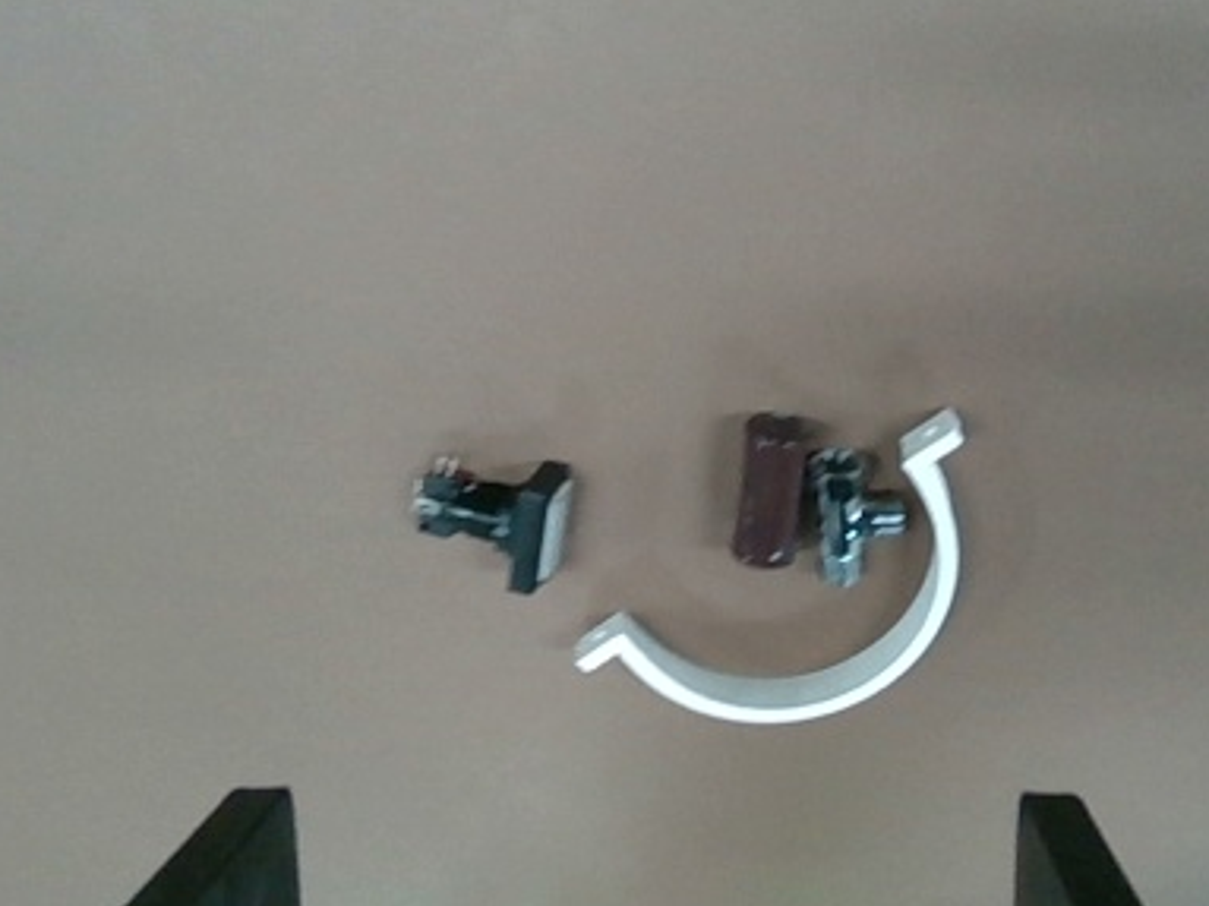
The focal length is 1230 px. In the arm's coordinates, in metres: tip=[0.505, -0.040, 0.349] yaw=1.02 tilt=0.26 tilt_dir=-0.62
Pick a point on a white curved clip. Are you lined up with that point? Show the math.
White curved clip: at (733, 699)
Where the gripper would land: (720, 255)
Gap right in the picture ≈ 0.001 m
Gap up in the picture ≈ -0.207 m
Picture right, in the arm's axes = (cos(yaw), sin(yaw)) = (cos(1.02), sin(1.02)) = (0.523, 0.852)
Picture up, in the arm's axes = (-sin(yaw), cos(yaw)) = (-0.852, 0.523)
Move = gap right × picture right + gap up × picture up = 0.001 × (0.523, 0.852) + (-0.207) × (-0.852, 0.523) = (0.177, -0.107) m
New position = tip + move = (0.505, -0.040) + (0.177, -0.107) = (0.682, -0.147) m
Distance to move = √(0.177² + (-0.107)²) = 0.207 m
Lined up (within 0.02 m)? 0.207 ≥ 0.02, so no
